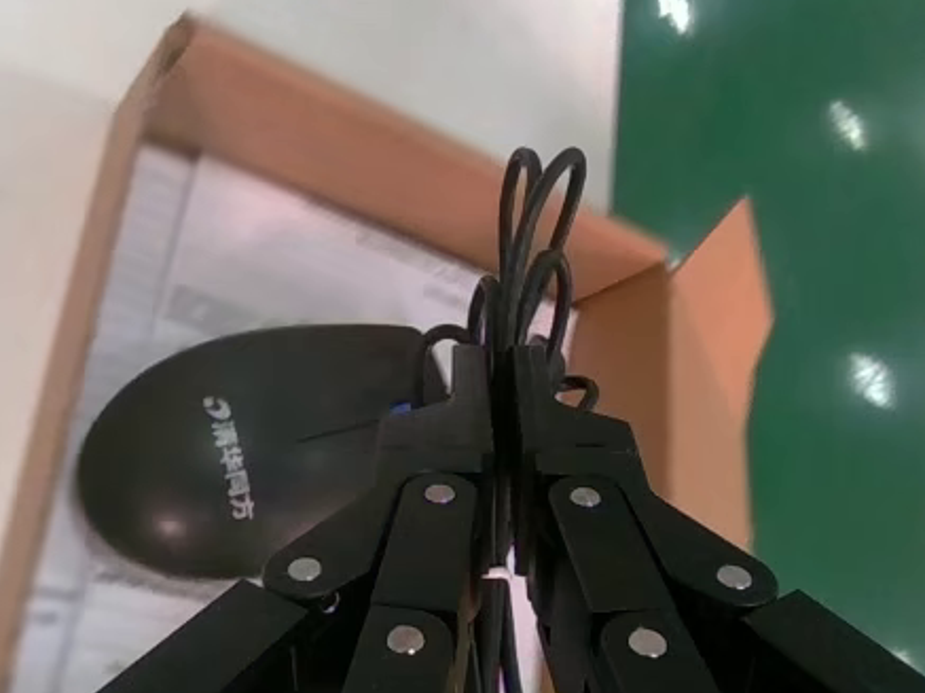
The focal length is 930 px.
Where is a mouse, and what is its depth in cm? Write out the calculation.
Pixel: (231, 446)
Endpoints: (109, 544), (391, 324)
Apparent size = √((391 - 109)² + (544 - 324)²) = 358 px
Physical size ≈ 9.2 cm
Distance = focal length · physical size / apparent size = 930 · 9.2 / 358 = 23.9 cm
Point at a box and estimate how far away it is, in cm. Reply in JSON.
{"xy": [674, 321], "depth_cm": 28.2}
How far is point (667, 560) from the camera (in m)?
0.104
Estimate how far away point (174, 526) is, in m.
0.213
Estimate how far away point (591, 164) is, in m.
0.339
